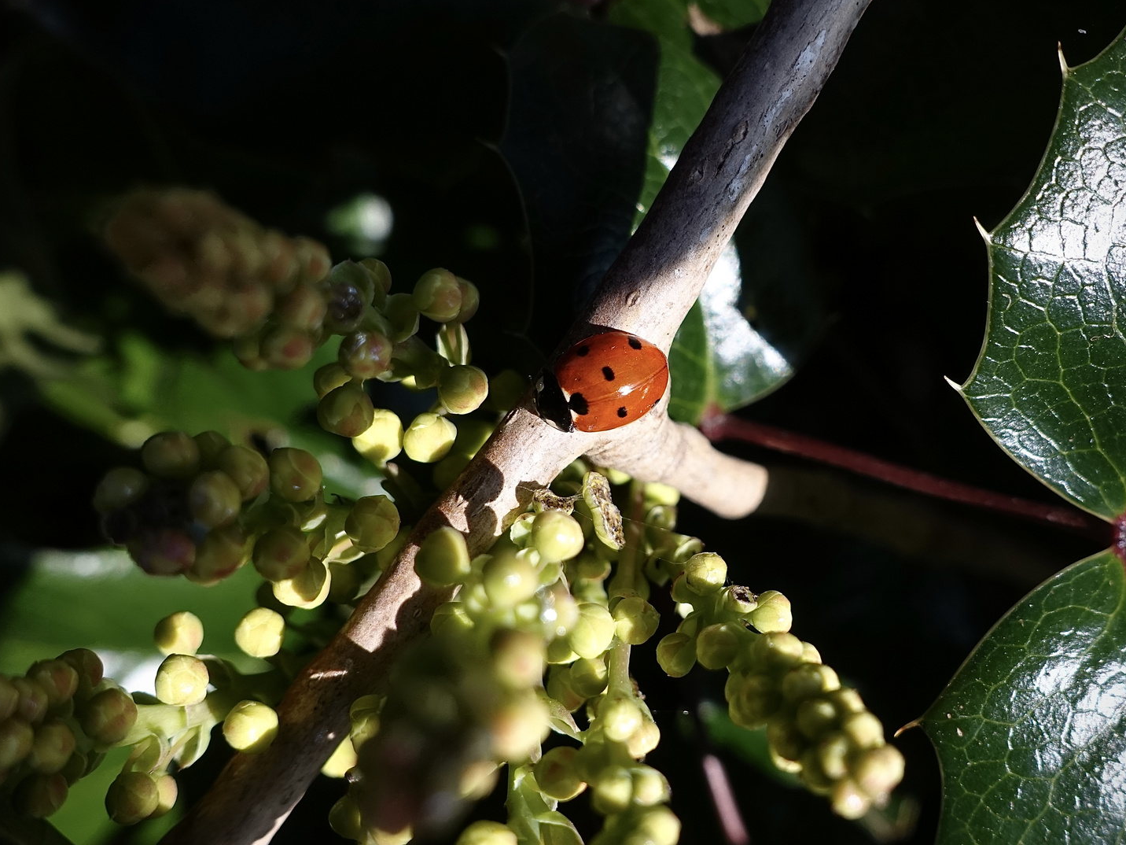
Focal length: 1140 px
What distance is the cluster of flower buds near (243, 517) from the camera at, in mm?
57 mm
